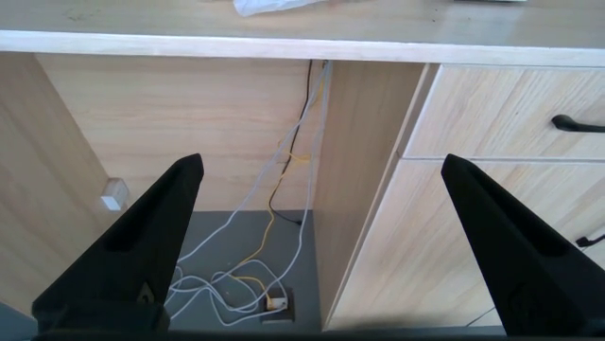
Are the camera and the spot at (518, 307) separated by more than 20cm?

No

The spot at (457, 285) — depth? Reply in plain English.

The spot at (457, 285) lies at roughly 71.9cm from the camera.

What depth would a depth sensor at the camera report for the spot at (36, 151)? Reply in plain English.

Relative to the camera, the spot at (36, 151) sits at a depth of 77.8cm.

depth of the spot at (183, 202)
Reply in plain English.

From the viewpoint of this photo, the spot at (183, 202) is 11.2cm away.

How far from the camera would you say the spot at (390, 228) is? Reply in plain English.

The image puts the spot at (390, 228) at a depth of 52.5cm.

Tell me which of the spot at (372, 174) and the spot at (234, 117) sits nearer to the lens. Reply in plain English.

Comparing the spot at (372, 174) with the spot at (234, 117), the nearer to the camera is the spot at (372, 174).

